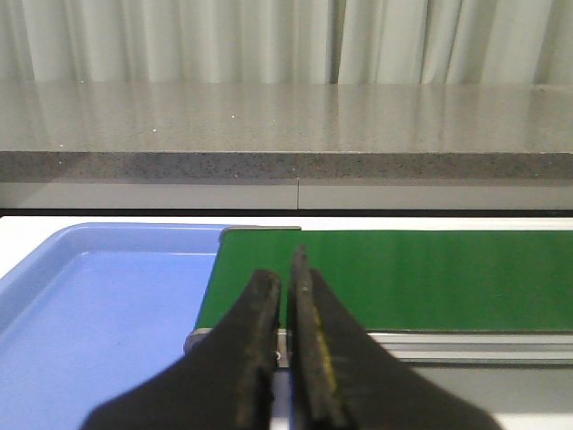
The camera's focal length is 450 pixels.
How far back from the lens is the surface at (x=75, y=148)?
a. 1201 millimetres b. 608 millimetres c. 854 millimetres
b. 608 millimetres
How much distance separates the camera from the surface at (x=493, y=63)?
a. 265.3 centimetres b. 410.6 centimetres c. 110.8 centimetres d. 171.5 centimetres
c. 110.8 centimetres
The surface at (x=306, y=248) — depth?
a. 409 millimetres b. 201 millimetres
a. 409 millimetres
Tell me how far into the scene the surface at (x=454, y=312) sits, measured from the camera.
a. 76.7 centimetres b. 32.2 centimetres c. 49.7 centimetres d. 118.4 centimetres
b. 32.2 centimetres
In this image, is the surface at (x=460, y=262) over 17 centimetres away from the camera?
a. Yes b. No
a. Yes
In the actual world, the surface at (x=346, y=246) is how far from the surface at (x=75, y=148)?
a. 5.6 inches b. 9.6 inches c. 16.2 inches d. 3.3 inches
c. 16.2 inches
